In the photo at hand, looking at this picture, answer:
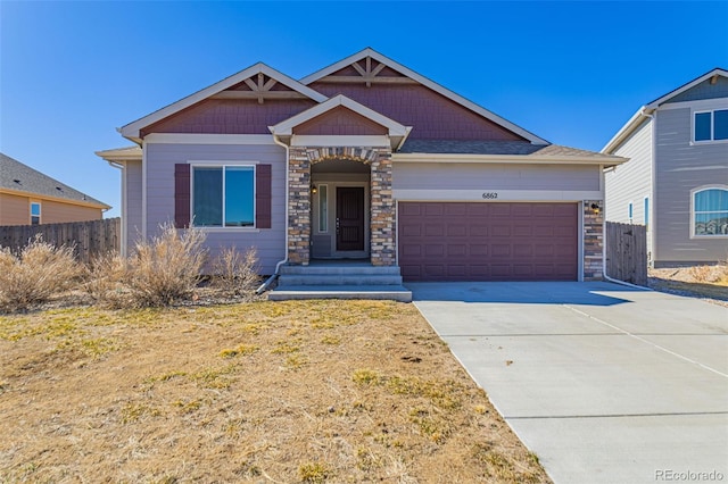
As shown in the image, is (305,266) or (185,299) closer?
(185,299)

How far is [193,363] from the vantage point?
12.2 ft

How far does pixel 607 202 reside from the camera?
60.5 feet

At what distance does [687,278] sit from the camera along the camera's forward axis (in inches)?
459

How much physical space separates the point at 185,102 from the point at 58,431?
27.4ft

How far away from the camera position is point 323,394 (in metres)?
3.01

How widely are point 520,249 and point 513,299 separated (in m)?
3.01

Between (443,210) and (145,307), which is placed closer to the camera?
(145,307)

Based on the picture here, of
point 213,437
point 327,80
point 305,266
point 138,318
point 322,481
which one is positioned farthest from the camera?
point 327,80

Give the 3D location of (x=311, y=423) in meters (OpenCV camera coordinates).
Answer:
(-0.39, 1.32, 2.56)

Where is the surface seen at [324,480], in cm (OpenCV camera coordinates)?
(-22, 135, 198)

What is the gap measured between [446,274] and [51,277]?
8.71 meters

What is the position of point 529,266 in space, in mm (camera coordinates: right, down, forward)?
(4556, 673, 9648)

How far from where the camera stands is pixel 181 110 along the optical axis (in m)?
8.91

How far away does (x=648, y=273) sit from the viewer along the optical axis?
1308 cm

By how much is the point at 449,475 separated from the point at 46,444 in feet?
8.56

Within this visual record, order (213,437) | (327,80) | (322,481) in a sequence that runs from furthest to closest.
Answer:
(327,80) → (213,437) → (322,481)

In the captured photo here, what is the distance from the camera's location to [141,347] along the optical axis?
13.9 feet

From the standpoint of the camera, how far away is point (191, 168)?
8.91 m

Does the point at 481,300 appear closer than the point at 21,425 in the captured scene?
No

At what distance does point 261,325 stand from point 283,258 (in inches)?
161

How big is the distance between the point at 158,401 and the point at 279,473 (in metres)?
1.47

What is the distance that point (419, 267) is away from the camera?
952 cm
